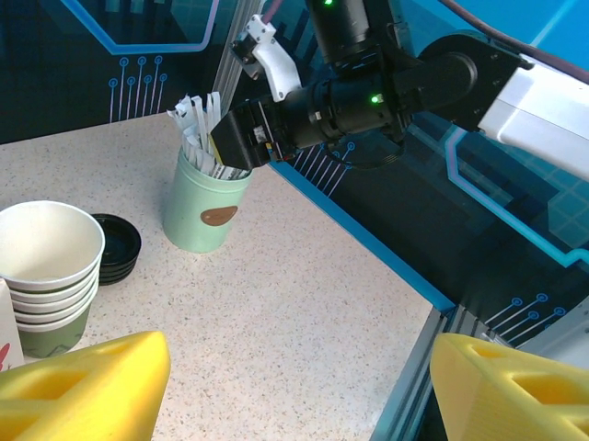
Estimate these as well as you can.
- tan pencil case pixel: not in frame
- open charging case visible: no
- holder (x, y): 203,211
